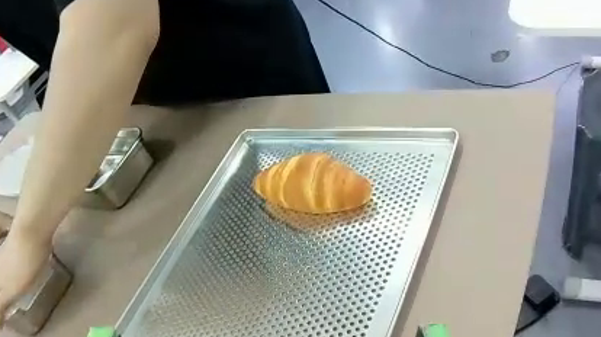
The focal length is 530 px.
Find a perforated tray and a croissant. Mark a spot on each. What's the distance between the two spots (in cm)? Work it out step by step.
Perforated tray: pixel (257, 324), depth ~ 50.0 cm
Croissant: pixel (312, 183), depth ~ 54.3 cm
Gap in the image plane ~ 14.9 cm
Depth gap = 54.3 - 50.0 = 4.3 cm
Distance = sqrt(gap in the image plane**2 + depth gap**2) = sqrt(14.9**2 + 4.3**2) = 15.5 cm
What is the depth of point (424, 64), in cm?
215.5
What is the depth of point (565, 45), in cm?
184.4
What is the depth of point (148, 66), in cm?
79.2
